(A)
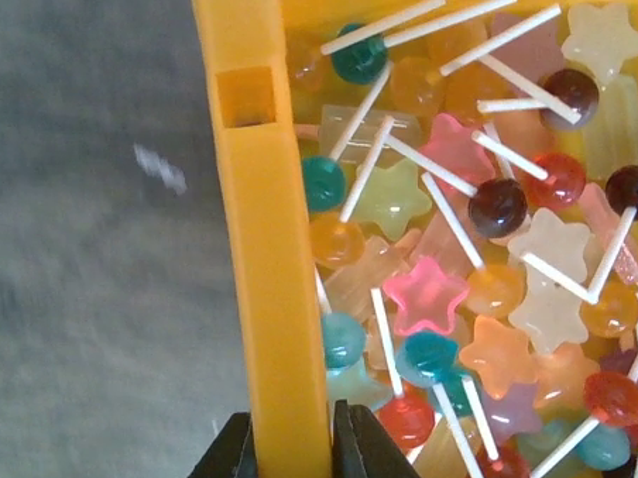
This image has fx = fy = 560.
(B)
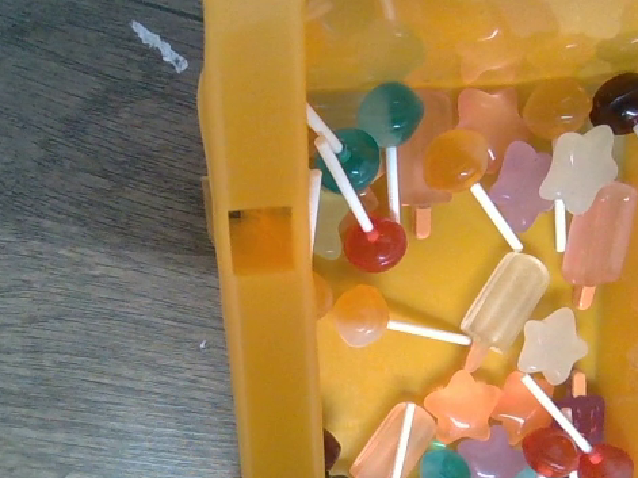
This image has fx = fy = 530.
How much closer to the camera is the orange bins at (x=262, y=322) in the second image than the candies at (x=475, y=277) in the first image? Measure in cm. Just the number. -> 8.4
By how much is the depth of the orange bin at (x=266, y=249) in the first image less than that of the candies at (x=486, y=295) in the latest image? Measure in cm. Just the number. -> 6.5
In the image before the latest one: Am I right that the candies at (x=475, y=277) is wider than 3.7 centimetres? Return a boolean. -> false
